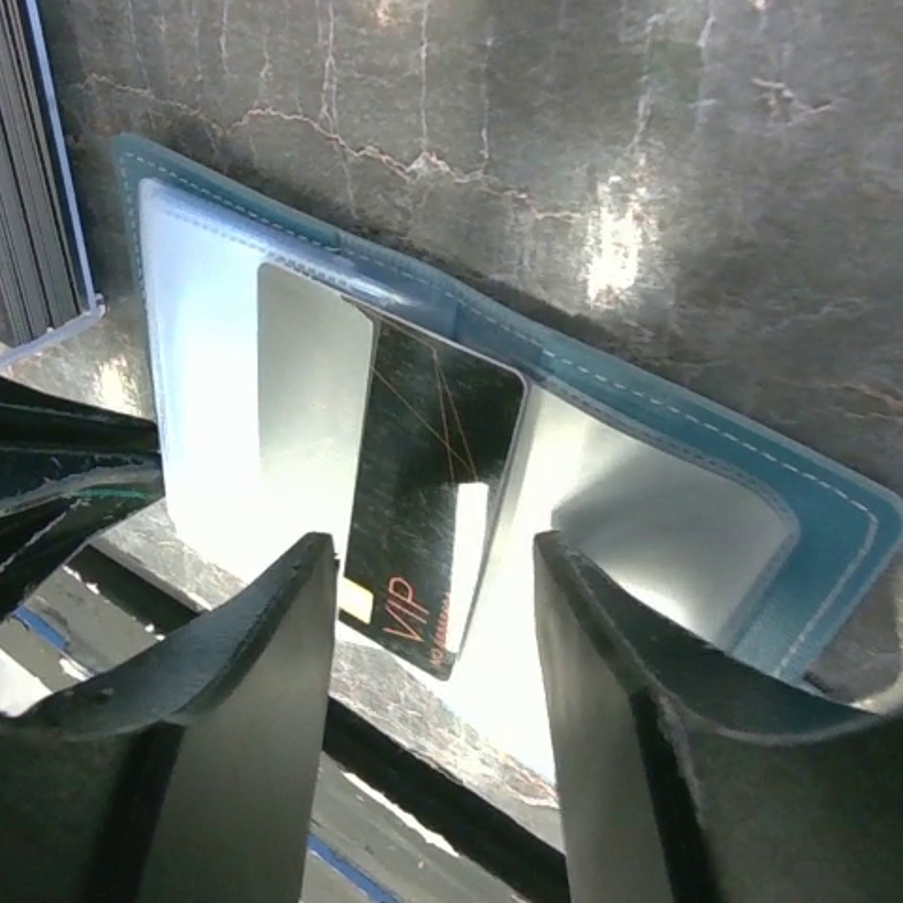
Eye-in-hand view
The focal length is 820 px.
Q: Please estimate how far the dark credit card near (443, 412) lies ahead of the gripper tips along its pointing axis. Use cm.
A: Approx. 1.6 cm.
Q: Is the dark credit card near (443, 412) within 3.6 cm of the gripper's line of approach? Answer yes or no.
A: Yes.
